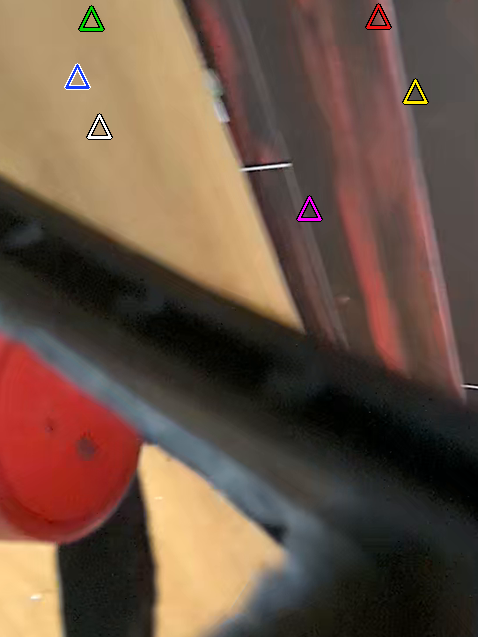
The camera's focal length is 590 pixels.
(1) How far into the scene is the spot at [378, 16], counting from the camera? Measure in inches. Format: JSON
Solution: {"value_in": 16.2}
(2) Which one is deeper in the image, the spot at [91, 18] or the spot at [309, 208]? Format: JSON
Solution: {"value": "spot at [309, 208]"}
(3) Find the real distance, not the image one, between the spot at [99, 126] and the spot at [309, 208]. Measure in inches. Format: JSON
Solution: {"value_in": 7.3}
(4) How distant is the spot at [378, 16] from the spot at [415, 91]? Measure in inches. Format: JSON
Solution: {"value_in": 2.0}
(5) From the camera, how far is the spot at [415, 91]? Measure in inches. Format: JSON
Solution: {"value_in": 16.7}
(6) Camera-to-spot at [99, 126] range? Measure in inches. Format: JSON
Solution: {"value_in": 16.4}
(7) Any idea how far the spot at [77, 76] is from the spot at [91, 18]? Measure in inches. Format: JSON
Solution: {"value_in": 1.5}
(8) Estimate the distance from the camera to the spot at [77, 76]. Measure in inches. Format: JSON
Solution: {"value_in": 15.9}
